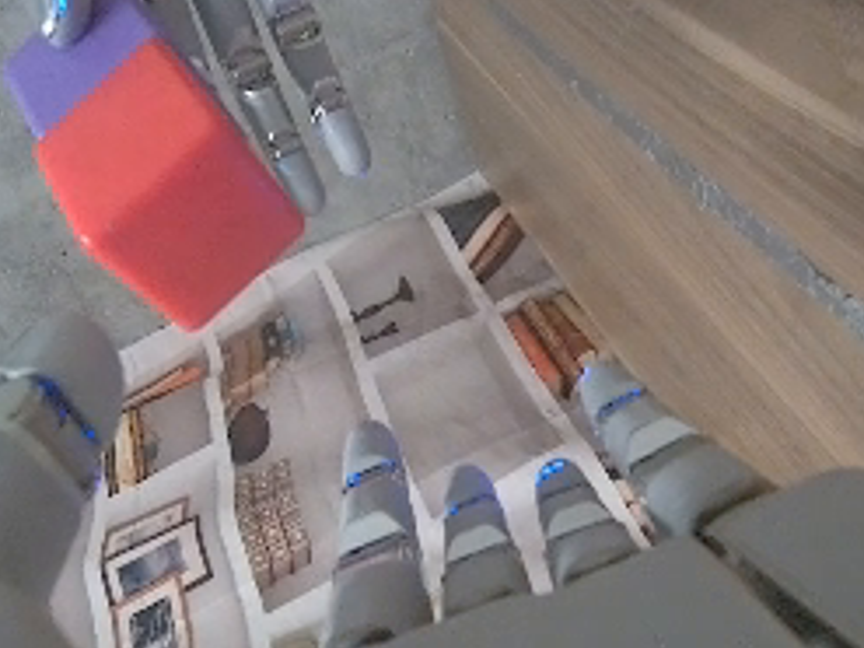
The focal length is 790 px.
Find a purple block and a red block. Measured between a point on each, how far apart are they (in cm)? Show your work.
Purple block: at (57, 75), depth ≈ 19.6 cm
Red block: at (173, 201), depth ≈ 17.5 cm
Gap in the image plane ≈ 5.0 cm
Depth gap = 19.6 − 17.5 = 2.1 cm
Distance = √(gap in the image plane² + depth gap²) = √(5.0² + 2.1²) = 5.4 cm
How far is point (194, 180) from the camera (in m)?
0.17
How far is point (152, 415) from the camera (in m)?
0.88
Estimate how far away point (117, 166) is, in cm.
17.6
